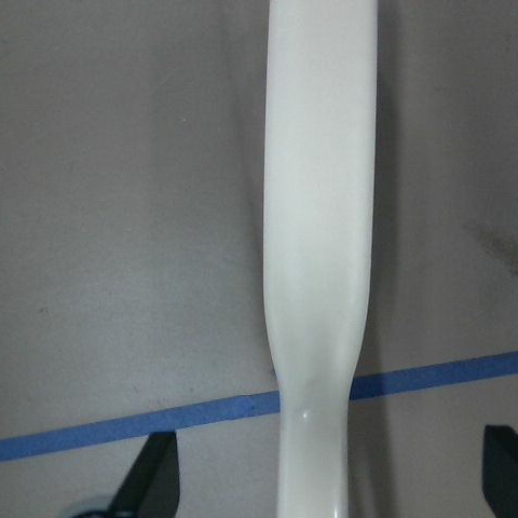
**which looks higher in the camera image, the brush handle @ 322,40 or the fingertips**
The brush handle @ 322,40

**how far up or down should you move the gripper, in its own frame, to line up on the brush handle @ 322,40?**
131 mm up

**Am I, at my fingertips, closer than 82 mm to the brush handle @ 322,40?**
No

